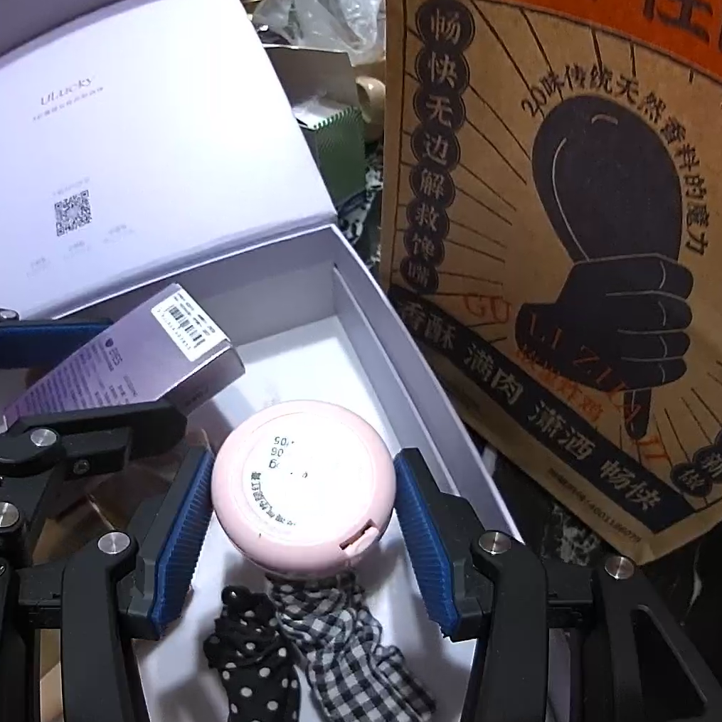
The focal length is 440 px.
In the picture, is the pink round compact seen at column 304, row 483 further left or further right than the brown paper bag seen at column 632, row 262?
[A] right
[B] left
[B]
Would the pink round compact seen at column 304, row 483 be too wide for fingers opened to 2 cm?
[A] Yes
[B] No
[A]
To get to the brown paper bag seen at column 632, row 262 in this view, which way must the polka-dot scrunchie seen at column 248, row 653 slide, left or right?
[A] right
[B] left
[A]
